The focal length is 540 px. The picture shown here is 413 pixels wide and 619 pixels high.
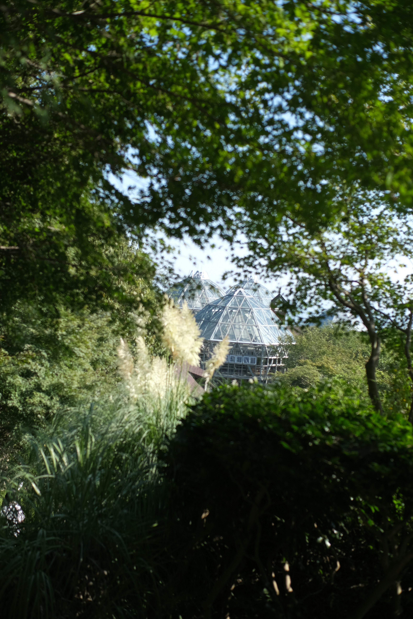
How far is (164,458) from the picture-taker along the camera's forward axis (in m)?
3.62

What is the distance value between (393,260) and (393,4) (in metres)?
3.74

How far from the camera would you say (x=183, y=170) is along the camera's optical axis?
3324mm

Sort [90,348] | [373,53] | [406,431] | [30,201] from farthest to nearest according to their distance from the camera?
[90,348], [30,201], [406,431], [373,53]

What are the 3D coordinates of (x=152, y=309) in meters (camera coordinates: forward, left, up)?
(4.58, 0.46, 0.00)

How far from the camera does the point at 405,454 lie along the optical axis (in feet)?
9.22

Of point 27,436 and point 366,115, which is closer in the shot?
point 366,115

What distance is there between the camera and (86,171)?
358 cm

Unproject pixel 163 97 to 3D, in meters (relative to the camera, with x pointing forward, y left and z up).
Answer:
(3.40, 0.27, 1.33)

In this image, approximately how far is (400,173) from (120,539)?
8.75 feet

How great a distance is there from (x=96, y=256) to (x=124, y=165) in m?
0.95

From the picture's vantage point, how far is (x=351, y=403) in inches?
147

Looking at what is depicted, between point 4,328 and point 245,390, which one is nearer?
point 245,390

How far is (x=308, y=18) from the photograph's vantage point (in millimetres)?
2829

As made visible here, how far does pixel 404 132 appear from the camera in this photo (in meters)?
2.92

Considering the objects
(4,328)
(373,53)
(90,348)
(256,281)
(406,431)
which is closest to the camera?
(373,53)

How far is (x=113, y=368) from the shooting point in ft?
50.9

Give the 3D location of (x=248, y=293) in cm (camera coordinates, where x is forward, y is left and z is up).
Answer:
(4785, -372, 139)

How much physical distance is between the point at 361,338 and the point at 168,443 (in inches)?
134

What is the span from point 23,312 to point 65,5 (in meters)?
6.27

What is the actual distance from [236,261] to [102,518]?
11.5ft

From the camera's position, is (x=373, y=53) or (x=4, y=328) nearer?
(x=373, y=53)

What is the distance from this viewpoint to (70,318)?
38.0ft
